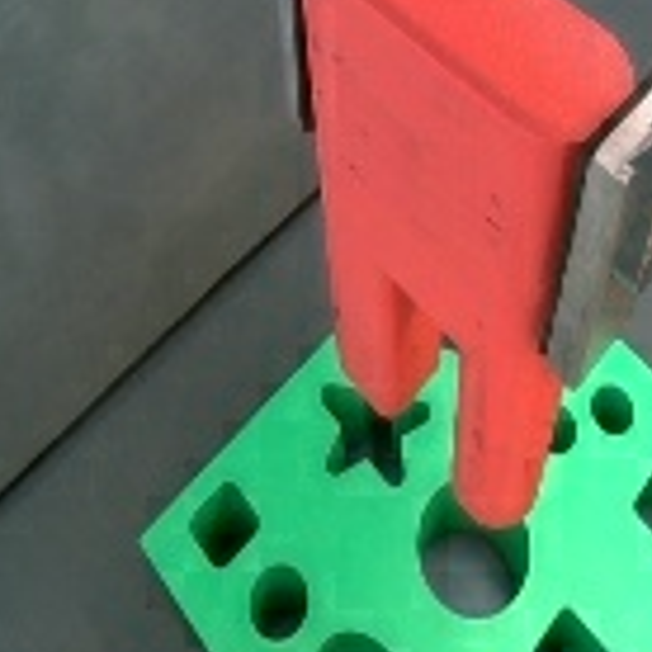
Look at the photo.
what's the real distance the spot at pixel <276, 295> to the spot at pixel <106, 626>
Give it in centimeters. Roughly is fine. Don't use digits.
Seventeen centimetres
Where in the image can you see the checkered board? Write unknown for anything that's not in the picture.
unknown
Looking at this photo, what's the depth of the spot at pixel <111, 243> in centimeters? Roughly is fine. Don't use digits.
Forty-two centimetres
